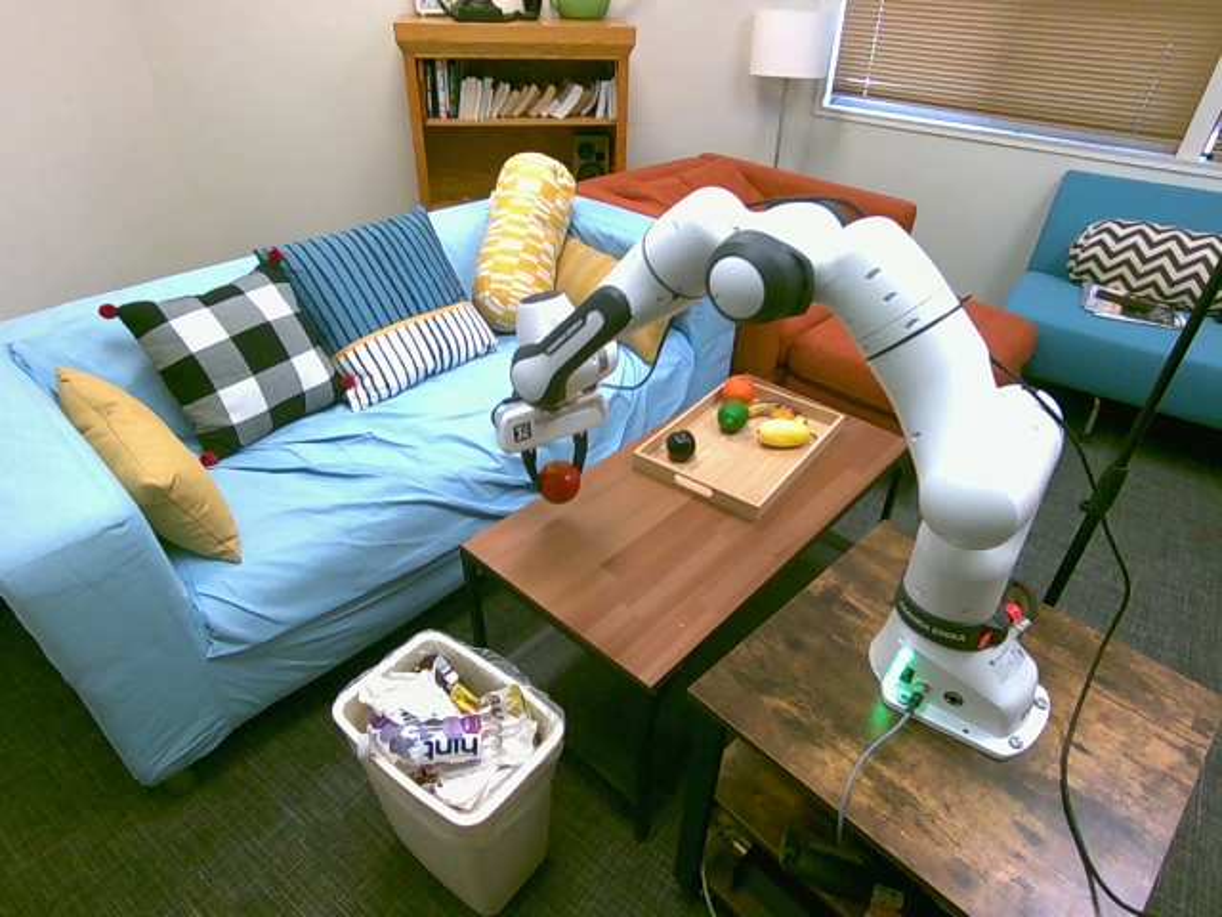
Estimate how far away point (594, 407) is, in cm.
132.5
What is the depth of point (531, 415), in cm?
127.0
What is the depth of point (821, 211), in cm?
84.4
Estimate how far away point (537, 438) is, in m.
1.295
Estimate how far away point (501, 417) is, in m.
1.257
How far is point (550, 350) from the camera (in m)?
1.063
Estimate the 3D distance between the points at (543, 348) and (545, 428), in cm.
24.7
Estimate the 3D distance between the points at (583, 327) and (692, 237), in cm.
19.5
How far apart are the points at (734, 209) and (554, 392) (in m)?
0.365
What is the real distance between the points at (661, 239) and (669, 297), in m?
0.072
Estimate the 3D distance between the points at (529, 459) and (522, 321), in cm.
25.0
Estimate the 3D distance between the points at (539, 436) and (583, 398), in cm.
9.9
